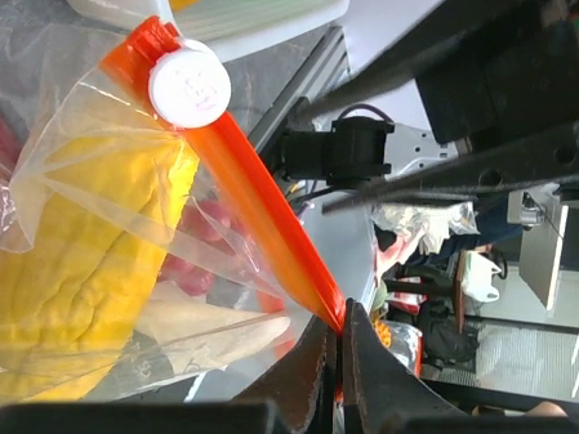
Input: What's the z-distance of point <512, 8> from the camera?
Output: 18.9 centimeters
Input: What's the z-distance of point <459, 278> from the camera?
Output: 317.3 centimeters
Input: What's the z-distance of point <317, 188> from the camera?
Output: 75.3 centimeters
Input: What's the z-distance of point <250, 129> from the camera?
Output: 60.0 centimeters
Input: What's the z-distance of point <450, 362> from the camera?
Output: 388.4 centimeters
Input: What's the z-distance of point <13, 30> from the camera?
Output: 32.8 centimeters
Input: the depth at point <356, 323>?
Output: 12.0 centimeters
